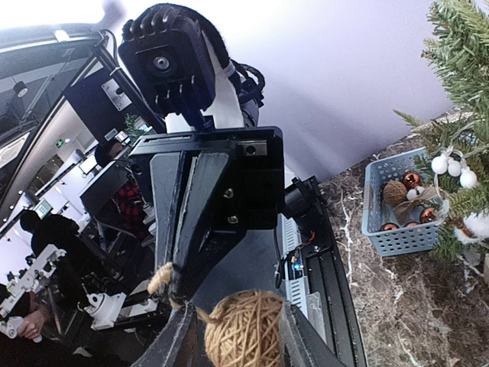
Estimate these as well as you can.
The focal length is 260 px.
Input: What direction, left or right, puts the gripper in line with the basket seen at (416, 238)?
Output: Right.
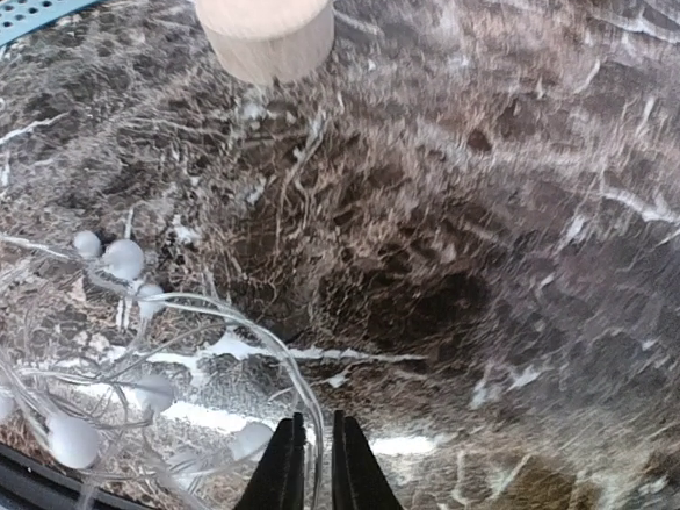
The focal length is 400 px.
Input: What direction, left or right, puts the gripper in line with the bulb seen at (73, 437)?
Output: Left.
